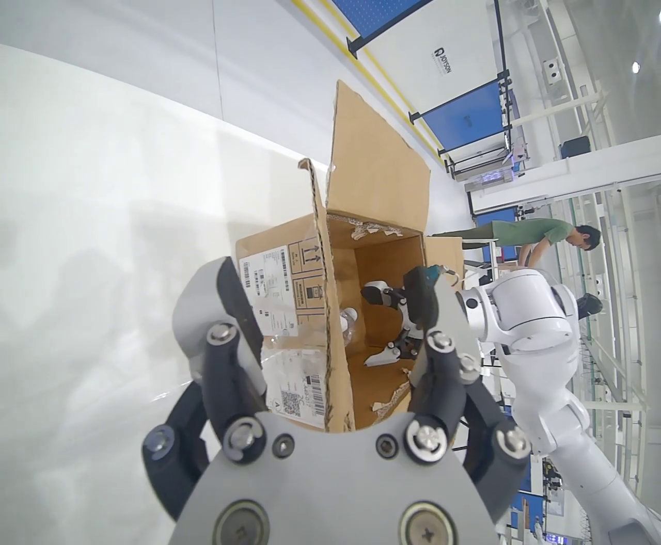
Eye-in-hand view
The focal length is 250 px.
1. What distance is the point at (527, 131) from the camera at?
460.8 centimetres.
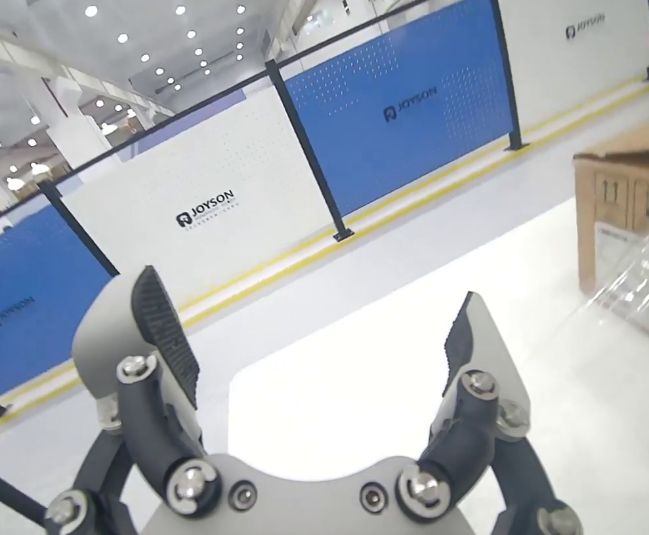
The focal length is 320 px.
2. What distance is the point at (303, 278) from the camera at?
193.4 centimetres.
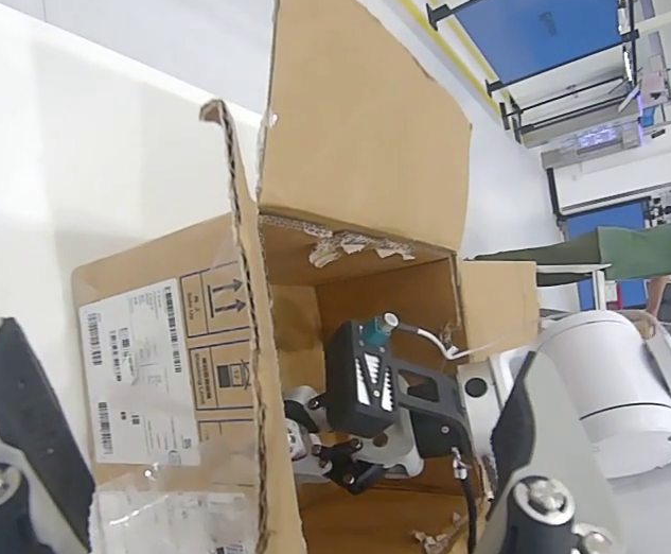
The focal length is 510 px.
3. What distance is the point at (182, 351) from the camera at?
25.9 centimetres.
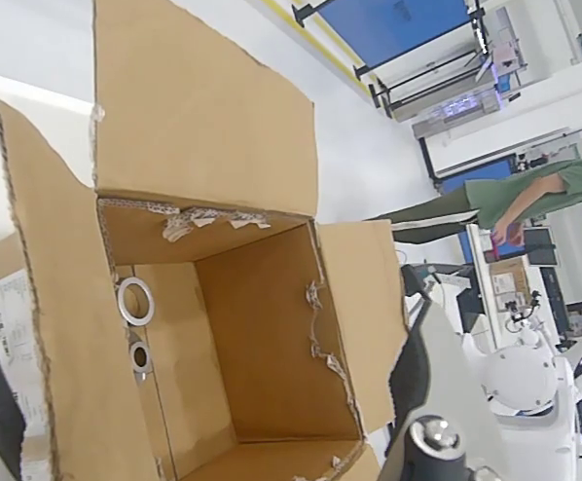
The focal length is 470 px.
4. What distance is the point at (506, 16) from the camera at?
550.7 centimetres.
